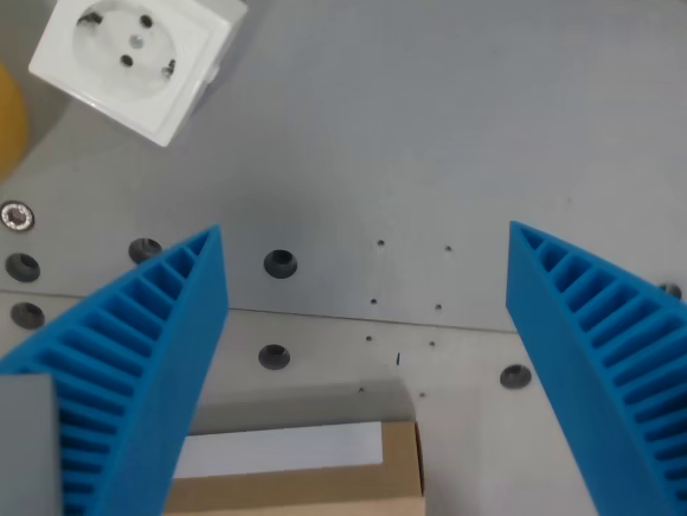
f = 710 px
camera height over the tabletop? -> approx. 33.7 centimeters
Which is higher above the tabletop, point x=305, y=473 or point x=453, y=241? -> point x=305, y=473
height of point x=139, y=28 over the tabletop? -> approx. 3.2 centimeters
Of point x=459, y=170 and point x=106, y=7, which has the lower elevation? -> point x=459, y=170
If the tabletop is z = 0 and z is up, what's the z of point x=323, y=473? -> approx. 4.2 centimeters
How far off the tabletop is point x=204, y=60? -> approx. 4.7 centimeters
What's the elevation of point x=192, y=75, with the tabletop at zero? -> approx. 4.8 centimeters
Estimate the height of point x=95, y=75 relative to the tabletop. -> approx. 4.6 centimeters
